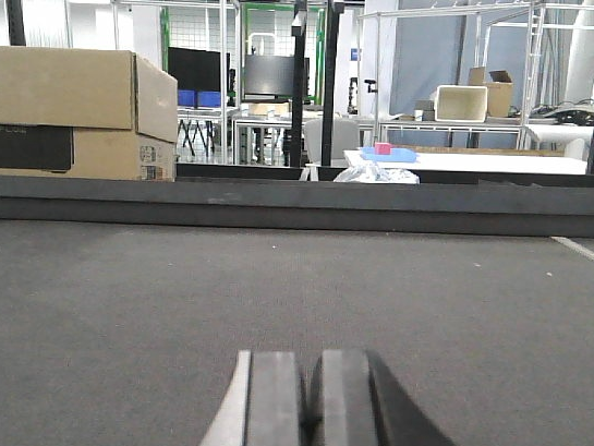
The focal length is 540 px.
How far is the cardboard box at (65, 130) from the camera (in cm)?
89.6
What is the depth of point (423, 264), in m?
0.767
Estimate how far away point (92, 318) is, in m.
0.563
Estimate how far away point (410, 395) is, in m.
0.445
